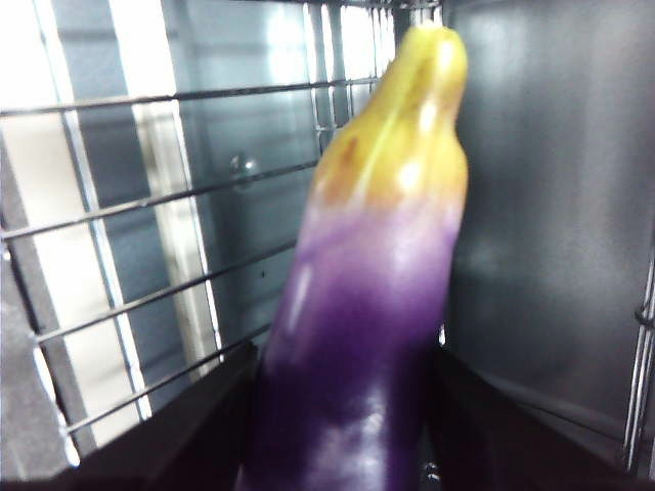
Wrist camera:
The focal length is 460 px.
how far away is the surface at (339, 410) from the camera in this shot
Options: 16 cm | 10 cm
Answer:
10 cm
Given the surface at (444, 242) and the surface at (377, 55), return the one farther from the camera.
Options: the surface at (444, 242) | the surface at (377, 55)
Answer:
the surface at (377, 55)
Is the surface at (411, 128) or is the surface at (68, 448) the farther one from the camera?
Options: the surface at (411, 128) | the surface at (68, 448)
Answer:
the surface at (68, 448)
Is the surface at (449, 126) farther from the camera than the surface at (535, 272), or is it the other way around?
Options: the surface at (535, 272) | the surface at (449, 126)
Answer:
the surface at (535, 272)
